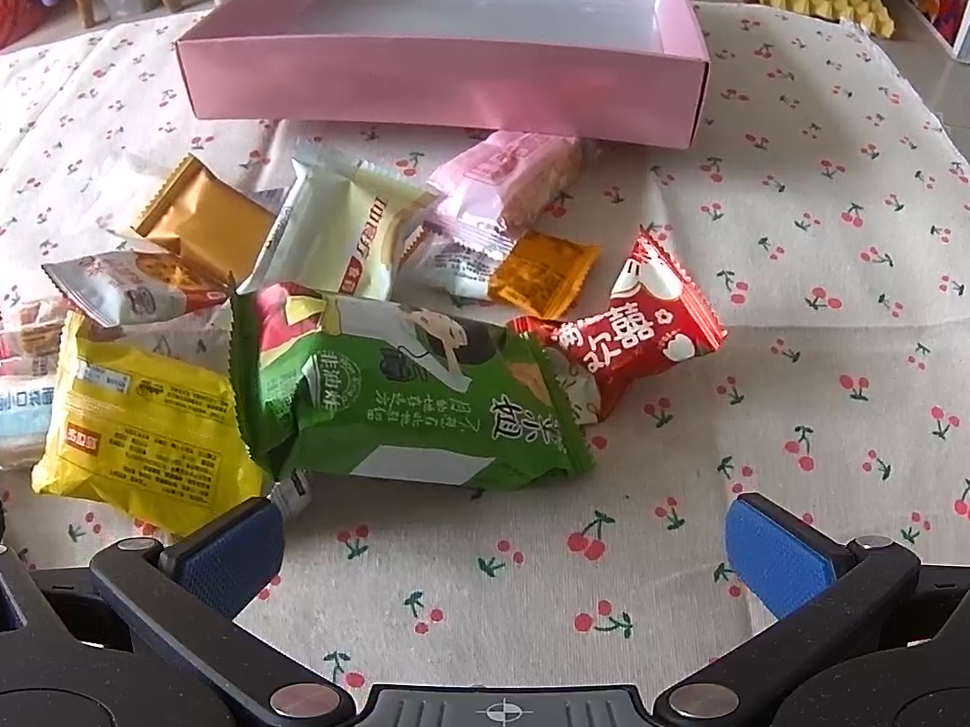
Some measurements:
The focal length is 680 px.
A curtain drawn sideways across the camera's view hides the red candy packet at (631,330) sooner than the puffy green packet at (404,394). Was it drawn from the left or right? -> right
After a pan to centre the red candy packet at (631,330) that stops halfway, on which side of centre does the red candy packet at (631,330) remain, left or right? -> right
